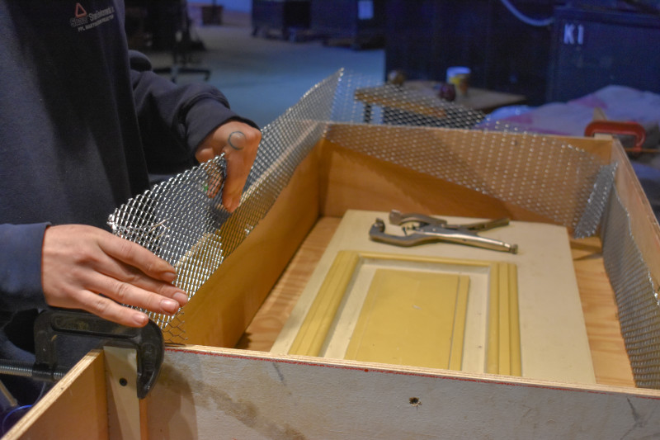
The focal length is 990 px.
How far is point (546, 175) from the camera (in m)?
1.785
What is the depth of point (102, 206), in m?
1.361
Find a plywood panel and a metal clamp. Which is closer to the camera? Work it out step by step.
Plywood panel: at (534, 297), depth ≈ 151.4 cm
Metal clamp: at (438, 231), depth ≈ 169.1 cm
Depths: 151.4 < 169.1
Answer: plywood panel
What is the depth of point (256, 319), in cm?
149.7
